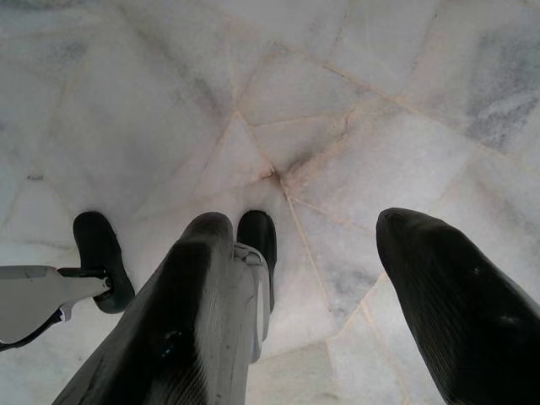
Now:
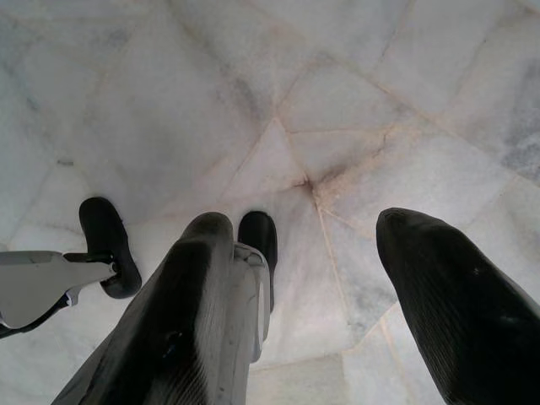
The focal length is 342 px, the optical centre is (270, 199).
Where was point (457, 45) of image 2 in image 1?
[409, 23]
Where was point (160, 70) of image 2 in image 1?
[120, 77]
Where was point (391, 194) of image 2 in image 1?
[359, 176]
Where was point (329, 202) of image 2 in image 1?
[298, 190]
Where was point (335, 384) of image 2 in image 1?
[323, 372]
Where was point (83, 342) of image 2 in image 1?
[69, 354]
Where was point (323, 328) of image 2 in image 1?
[305, 317]
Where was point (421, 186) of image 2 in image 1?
[388, 165]
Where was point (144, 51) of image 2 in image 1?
[102, 60]
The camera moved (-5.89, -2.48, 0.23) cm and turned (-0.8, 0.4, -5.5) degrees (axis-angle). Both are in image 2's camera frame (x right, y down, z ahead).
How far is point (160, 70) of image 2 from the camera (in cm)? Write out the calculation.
In image 1: (120, 77)
Lens distortion: small
Without the rotation = (120, 77) rotated by (0.8, -0.4, 5.5) degrees = (129, 57)
Disparity in x = 129 - 160 = -31 px
Pixels from centre = 129 - 270 = -141 px
Depth = (focal length × move right - pixels from centre × move ahead) / disparity = (342 × (-5.89) - (-141) × 0.23) / (-31) = (-2014.38 - (-32.43)) / (-31) = -1981.95 / (-31) = 63.9 cm
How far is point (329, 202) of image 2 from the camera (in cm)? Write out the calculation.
In image 1: (298, 190)
Lens distortion: small
Without the rotation = (298, 190) rotated by (0.8, -0.4, 5.5) degrees = (297, 188)
Disparity in x = 297 - 329 = -32 px
Pixels from centre = 297 - 270 = 27 px
Depth = (focal length × move right - pixels from centre × move ahead) / disparity = (342 × (-5.89) - 27 × 0.23) / (-32) = (-2014.38 - 6.21) / (-32) = -2020.59 / (-32) = 63.1 cm
